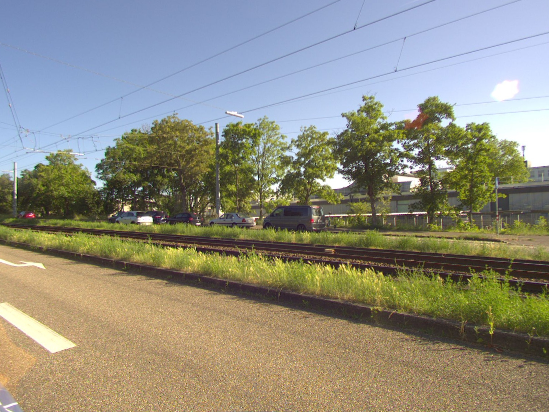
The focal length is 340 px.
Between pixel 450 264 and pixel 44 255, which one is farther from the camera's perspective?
pixel 44 255

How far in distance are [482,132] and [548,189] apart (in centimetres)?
1961

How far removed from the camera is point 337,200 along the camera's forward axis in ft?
117

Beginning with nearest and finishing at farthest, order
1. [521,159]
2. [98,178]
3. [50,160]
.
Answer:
[98,178], [50,160], [521,159]

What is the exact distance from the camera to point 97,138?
24.8m

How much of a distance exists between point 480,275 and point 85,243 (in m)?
11.7

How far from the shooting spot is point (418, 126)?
2748 cm

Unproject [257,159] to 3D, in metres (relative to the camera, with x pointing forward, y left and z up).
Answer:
(42.78, 2.16, 5.63)

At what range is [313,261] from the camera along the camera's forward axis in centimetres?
965

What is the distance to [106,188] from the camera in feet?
173

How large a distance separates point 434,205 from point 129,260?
75.7 feet

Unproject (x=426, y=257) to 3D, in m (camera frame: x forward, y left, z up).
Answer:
(10.76, -4.62, -1.53)

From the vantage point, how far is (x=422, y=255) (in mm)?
11557

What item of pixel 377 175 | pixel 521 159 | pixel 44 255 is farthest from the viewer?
pixel 521 159

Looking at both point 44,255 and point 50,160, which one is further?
point 50,160

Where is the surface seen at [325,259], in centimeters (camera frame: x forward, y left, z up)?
(1016, -150, -153)

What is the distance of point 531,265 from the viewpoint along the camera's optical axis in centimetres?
924

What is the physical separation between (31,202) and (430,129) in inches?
3009

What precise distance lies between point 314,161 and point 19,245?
25.4 m

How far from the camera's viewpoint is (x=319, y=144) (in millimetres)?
34482

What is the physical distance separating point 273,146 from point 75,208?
149ft

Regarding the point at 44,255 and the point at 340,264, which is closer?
the point at 340,264

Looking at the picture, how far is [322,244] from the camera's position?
14.2 m
